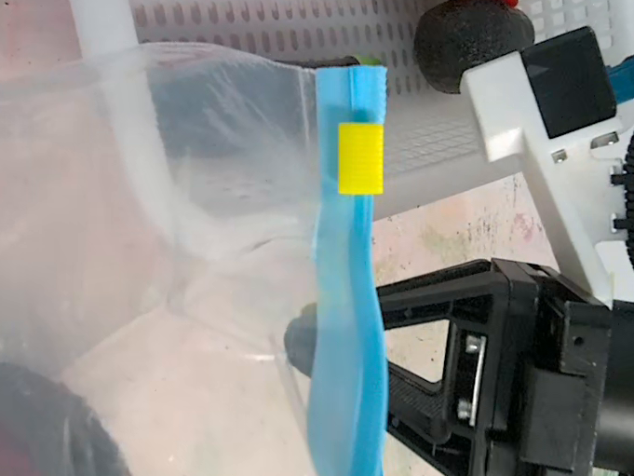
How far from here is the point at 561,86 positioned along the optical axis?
0.207m

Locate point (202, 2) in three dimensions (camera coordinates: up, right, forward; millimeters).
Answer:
(112, -57, 321)

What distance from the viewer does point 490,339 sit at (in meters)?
0.197

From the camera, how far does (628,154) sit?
187mm

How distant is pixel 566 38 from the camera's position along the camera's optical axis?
20.8 centimetres

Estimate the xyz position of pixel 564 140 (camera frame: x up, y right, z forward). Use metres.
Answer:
(0.031, 0.086, 0.210)

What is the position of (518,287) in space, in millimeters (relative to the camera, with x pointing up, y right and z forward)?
(-16, 68, 205)

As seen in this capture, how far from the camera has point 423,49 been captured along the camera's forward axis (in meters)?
0.358

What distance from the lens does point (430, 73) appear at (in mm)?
362

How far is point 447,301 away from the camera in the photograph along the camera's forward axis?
0.709ft

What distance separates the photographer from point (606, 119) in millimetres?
209

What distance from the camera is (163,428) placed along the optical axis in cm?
30.2
